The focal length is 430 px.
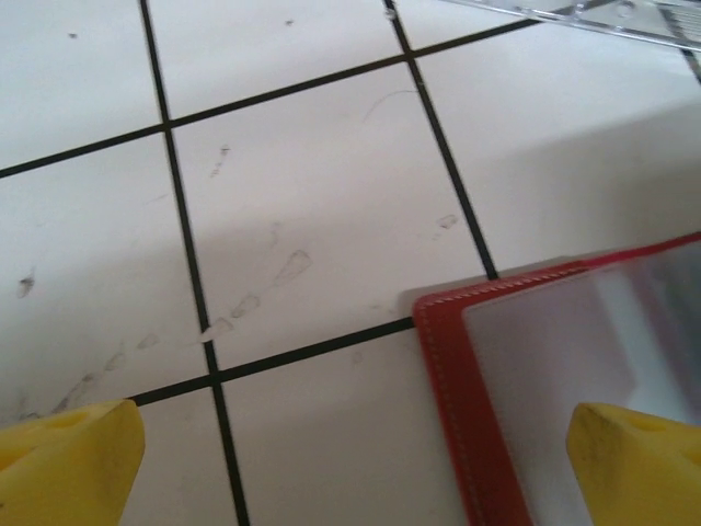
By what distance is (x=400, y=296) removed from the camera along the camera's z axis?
14.8 centimetres

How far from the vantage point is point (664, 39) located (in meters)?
0.164

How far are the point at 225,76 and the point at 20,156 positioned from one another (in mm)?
88

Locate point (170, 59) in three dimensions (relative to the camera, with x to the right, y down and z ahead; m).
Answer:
(-0.074, -0.085, 0.178)

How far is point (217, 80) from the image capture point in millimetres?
174

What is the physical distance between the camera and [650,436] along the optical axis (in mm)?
73

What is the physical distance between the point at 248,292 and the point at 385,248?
0.050 meters

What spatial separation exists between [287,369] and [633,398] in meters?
0.110

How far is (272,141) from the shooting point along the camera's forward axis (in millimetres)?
165

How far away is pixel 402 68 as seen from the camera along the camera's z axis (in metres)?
0.169

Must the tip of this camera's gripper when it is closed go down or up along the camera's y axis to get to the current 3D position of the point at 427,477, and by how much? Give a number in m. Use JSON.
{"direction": "down", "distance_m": 0.031}

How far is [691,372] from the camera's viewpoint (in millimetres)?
132

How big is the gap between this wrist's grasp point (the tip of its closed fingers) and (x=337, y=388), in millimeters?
49

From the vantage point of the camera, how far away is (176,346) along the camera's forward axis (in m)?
0.149

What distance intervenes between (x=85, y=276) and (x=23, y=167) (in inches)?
2.20

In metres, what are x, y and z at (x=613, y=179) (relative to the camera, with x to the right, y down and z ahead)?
(0.094, -0.031, 0.153)

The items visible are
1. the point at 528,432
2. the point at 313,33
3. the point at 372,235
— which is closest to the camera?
the point at 528,432

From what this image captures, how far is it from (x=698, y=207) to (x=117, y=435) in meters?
0.186

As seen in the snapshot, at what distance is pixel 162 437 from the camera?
0.142 m

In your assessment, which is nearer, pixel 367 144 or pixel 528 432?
pixel 528 432

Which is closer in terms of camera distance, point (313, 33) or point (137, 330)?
point (137, 330)

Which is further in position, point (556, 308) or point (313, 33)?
point (313, 33)

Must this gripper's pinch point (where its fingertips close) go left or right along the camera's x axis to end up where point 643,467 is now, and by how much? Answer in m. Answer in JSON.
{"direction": "right", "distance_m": 0.048}

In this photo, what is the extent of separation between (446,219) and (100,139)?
13.9cm

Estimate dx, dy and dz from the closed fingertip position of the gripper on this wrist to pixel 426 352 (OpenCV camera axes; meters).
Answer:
(0.024, -0.006, 0.046)

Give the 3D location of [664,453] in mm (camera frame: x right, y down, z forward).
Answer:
(50, 30, 68)

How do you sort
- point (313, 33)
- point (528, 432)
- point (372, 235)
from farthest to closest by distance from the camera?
point (313, 33) → point (372, 235) → point (528, 432)
